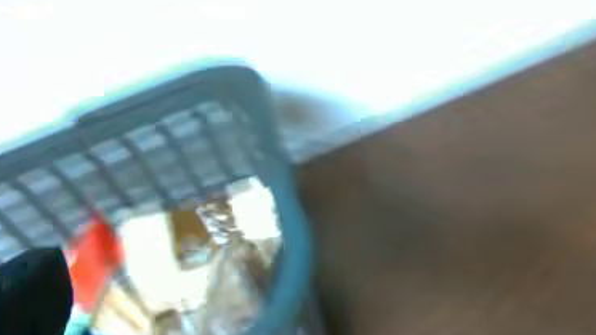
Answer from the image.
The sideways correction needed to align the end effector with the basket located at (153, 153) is 19.7 centimetres to the left.
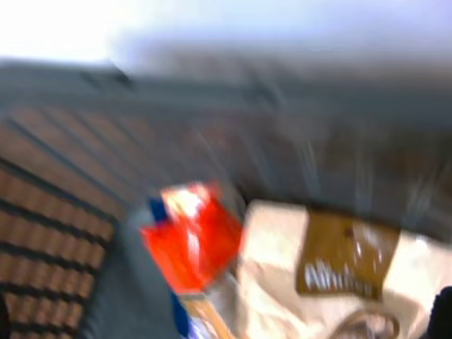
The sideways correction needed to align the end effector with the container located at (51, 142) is 15.8 centimetres to the left.
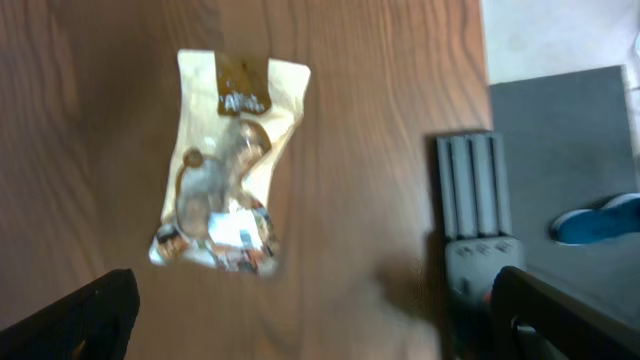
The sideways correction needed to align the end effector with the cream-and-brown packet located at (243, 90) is 7.7 centimetres to the left.
